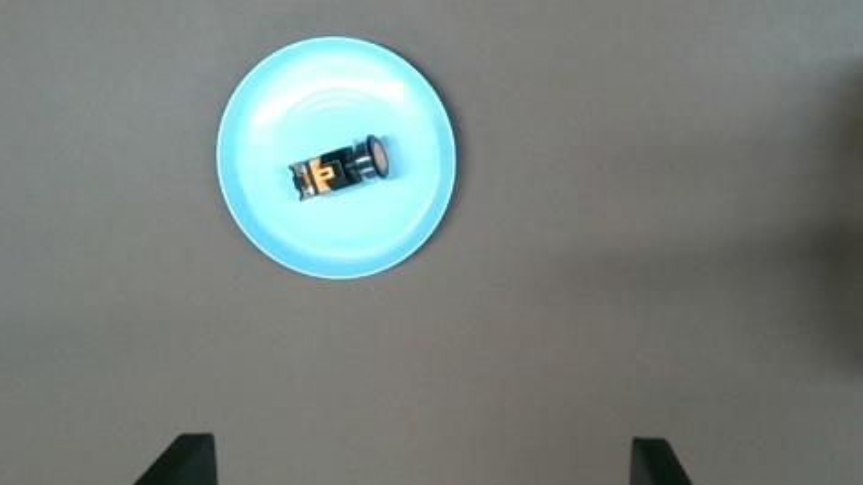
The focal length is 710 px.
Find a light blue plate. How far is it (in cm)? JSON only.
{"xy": [326, 93], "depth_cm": 54.2}
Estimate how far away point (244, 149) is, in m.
0.552
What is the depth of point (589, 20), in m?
0.533
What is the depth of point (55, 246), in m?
0.579
